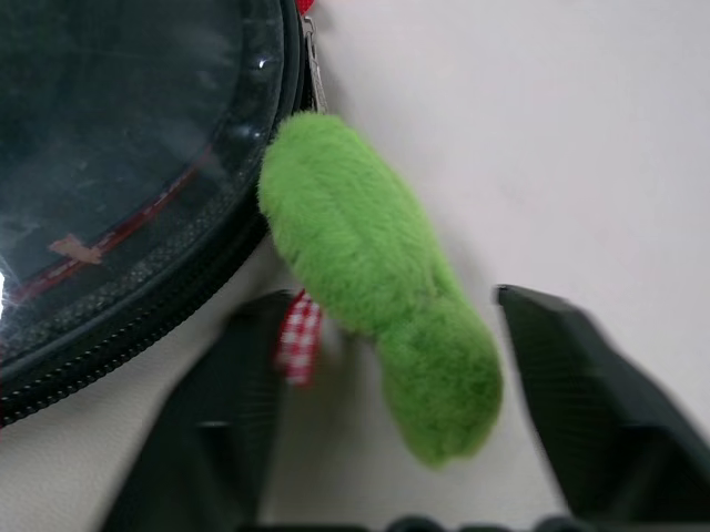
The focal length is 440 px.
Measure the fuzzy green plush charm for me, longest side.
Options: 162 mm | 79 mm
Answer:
79 mm
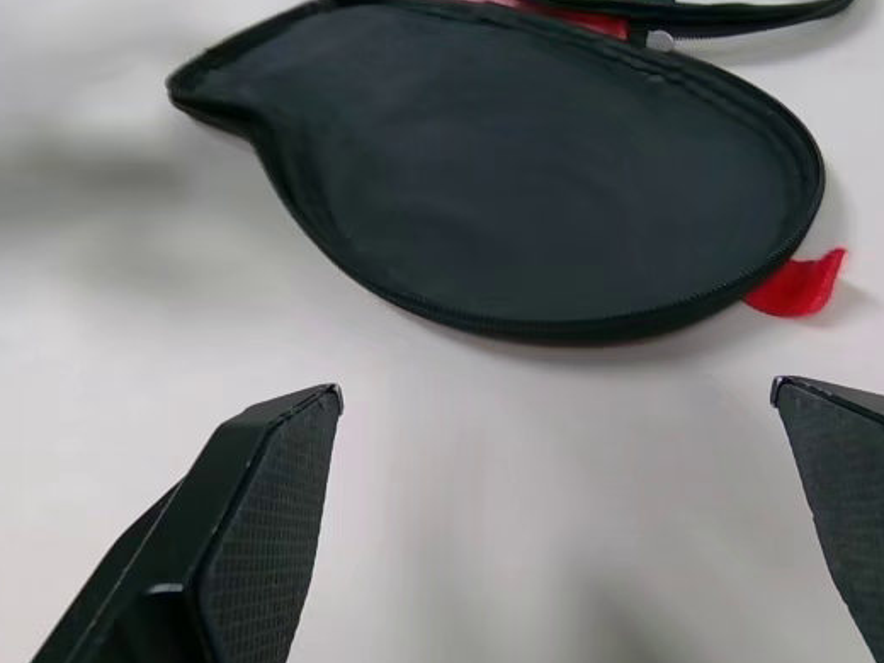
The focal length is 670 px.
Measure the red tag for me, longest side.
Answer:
28 mm
